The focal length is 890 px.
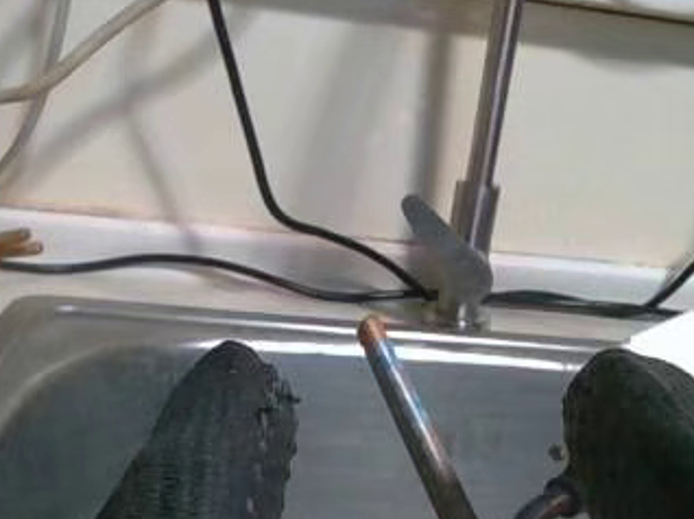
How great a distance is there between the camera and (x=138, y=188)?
58.2 cm

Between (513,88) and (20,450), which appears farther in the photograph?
(513,88)

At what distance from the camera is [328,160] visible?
0.59m

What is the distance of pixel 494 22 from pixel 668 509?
47.9 cm

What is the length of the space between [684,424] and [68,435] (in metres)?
0.37

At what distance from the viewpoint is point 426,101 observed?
0.59m

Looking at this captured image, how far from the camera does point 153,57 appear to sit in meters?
0.56

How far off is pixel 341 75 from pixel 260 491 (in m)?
0.52

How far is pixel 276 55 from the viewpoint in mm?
573

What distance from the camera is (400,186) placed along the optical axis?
600 millimetres

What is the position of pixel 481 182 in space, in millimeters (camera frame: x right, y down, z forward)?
(82, -46, 537)

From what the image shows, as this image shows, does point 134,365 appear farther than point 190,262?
No

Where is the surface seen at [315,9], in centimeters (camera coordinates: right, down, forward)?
(-1.9, -15.6, 56.8)

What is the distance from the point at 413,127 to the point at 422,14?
7.1cm

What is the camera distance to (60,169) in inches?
22.54

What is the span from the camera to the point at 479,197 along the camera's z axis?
541 millimetres

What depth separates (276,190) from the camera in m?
0.59

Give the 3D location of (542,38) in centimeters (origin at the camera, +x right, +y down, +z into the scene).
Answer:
(12.4, -13.9, 56.6)

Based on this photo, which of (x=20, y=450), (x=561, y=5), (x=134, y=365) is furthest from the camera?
(x=561, y=5)

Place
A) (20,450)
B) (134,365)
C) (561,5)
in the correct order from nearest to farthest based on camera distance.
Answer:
1. (20,450)
2. (134,365)
3. (561,5)

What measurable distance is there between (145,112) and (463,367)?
0.26 metres

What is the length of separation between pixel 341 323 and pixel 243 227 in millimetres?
113
